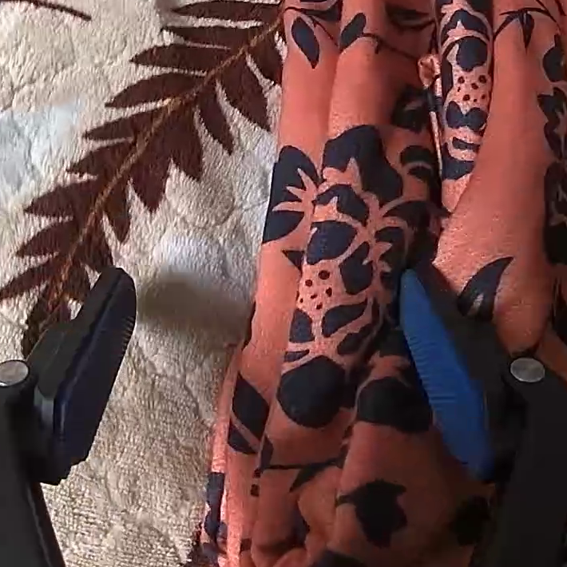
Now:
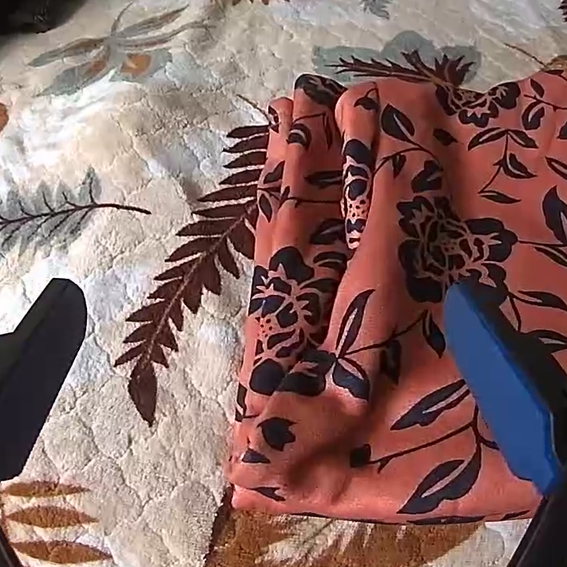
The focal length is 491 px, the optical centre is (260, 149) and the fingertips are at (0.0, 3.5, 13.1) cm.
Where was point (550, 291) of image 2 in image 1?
out of view
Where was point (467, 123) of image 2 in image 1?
out of view
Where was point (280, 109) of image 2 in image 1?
out of view
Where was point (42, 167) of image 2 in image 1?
out of view
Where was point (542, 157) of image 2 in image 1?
out of view
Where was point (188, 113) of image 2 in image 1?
out of view
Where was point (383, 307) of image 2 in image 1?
[536, 276]
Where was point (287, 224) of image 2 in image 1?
[362, 80]
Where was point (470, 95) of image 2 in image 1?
out of view
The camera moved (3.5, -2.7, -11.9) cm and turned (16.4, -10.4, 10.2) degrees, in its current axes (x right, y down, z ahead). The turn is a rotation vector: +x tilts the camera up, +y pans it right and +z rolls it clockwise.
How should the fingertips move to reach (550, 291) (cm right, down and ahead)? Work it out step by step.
In image 1: out of view, so can't triangulate
Estimated depth ≈ 19.7 cm
Right of the camera ≈ 13.8 cm
Down from the camera ≈ 6.7 cm
From the fingertips = (right, down, depth) - fingertips = (13.8, 6.7, 19.7) - (0.0, 3.5, 13.1) = (13.8, 3.2, 6.6) cm
Is that point where the fingertips would close? no
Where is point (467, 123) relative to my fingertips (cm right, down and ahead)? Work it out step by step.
In image 1: out of view, so can't triangulate
Estimated depth ≈ 28.9 cm
Right of the camera ≈ 13.0 cm
Down from the camera ≈ -1.7 cm
From the fingertips = (right, down, depth) - fingertips = (13.0, -1.7, 28.9) - (0.0, 3.5, 13.1) = (13.0, -5.2, 15.8) cm
Is that point where the fingertips would close? no
